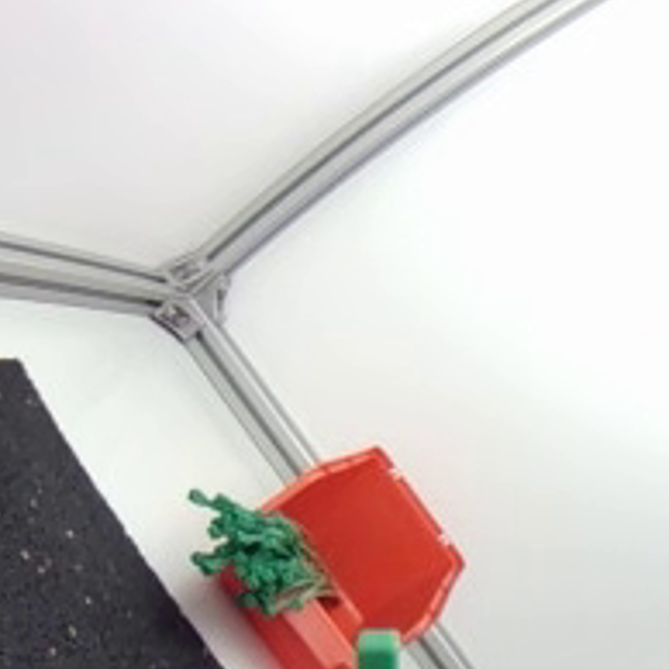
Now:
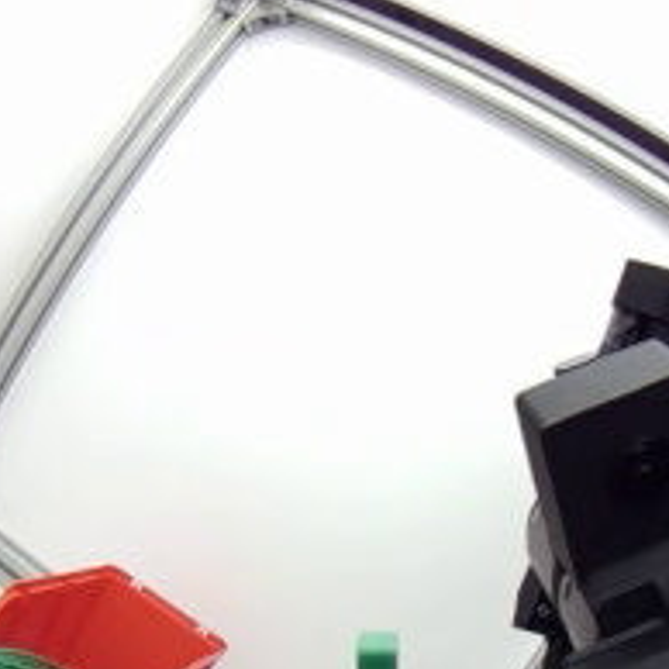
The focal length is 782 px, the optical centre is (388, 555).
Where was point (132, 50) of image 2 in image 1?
out of view
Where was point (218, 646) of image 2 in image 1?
[456, 561]
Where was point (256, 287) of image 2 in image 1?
[591, 226]
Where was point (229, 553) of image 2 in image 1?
[474, 464]
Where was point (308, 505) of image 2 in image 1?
[566, 450]
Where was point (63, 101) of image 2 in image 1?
out of view
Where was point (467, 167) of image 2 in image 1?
out of view
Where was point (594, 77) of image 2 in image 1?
out of view
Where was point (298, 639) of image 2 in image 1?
[507, 566]
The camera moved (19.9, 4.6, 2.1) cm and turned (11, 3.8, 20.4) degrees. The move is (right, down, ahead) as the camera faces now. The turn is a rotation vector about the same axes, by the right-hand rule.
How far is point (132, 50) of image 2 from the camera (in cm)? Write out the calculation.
In image 1: out of view, so can't triangulate
Estimated depth: about 70.3 cm
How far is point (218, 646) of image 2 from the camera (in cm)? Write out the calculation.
In image 1: (456, 561)
Lens distortion: small
Without the rotation = (456, 561) rotated by (-11, -3.8, -20.4) degrees = (430, 694)
Shift in x = 430 - 218 = 212 px
Pixels from centre = 430 - 388 = 42 px
Depth = (focal length * move right - pixels from centre * move ahead) / shift = (782 * 19.9 - 42 * 2.1) / 212 = (15561.8 - 88.2) / 212 = 15473.6 / 212 = 73.0 cm
